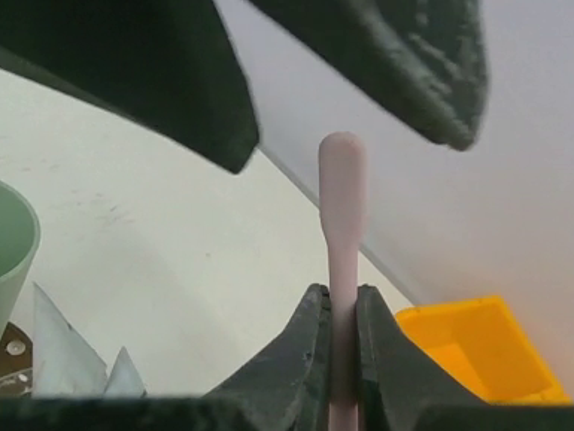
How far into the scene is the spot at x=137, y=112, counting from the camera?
123 mm
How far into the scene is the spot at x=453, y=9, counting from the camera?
75 mm
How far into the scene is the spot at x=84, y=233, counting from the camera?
547 mm
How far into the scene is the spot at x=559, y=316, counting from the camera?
574 mm
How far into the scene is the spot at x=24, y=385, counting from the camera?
403 mm
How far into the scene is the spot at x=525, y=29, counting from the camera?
525 mm
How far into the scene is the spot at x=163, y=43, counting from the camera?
124 mm
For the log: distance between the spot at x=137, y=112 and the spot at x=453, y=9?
71 mm
